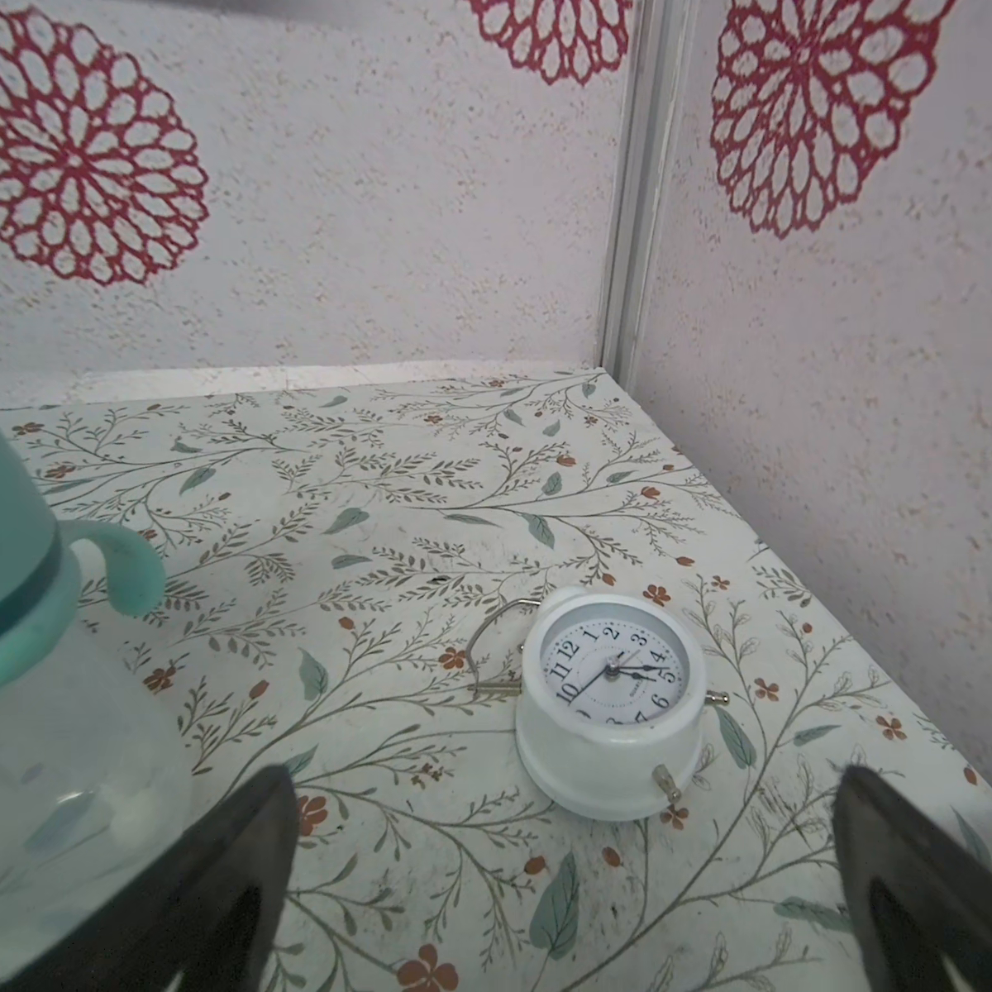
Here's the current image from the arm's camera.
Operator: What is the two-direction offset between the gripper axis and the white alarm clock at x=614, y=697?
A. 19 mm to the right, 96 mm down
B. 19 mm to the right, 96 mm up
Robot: A.
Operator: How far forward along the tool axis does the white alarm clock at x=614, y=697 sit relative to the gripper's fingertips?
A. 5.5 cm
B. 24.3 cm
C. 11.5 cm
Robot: C.
